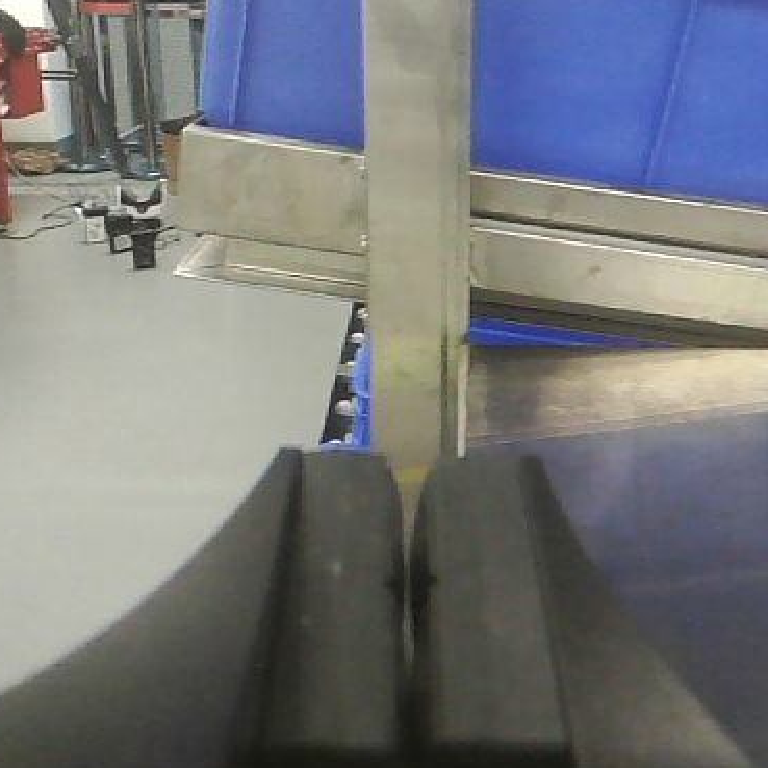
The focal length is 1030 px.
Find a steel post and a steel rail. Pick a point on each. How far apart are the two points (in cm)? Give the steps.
Steel post: pixel (419, 142), depth ≈ 60.8 cm
Steel rail: pixel (673, 234), depth ≈ 67.5 cm
Offset in the image plane ≈ 17.6 cm
Depth offset = 67.5 - 60.8 = 6.7 cm
Total distance = sqrt(offset in the image plane^2 + depth offset^2) = sqrt(17.6^2 + 6.7^2) = 18.8 cm
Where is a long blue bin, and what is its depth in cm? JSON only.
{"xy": [673, 59], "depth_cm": 68.0}
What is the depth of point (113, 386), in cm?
216.9
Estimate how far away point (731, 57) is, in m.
0.678
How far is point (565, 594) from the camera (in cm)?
8.8
